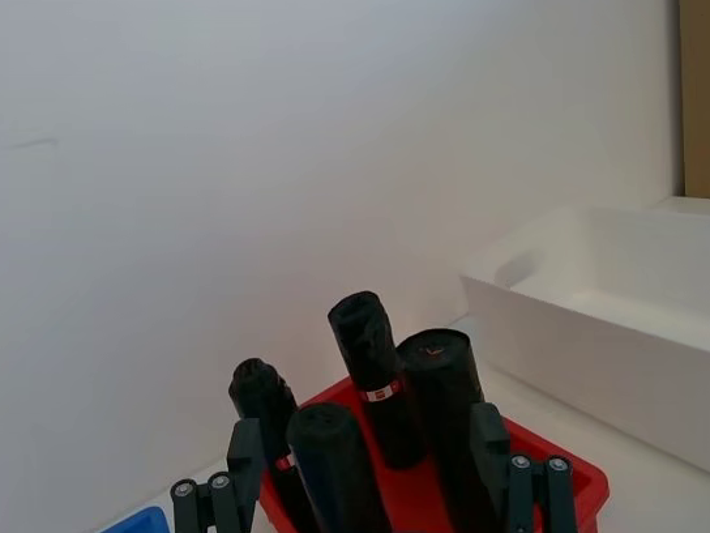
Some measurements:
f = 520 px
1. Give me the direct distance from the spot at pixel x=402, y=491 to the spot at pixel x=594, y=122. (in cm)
It's about 57.2cm.
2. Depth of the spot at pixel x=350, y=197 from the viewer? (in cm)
Somewhere near 55.6cm.
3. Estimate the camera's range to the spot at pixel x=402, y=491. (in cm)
I'd estimate 43.2cm.
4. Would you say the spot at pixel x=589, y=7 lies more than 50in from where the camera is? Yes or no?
No
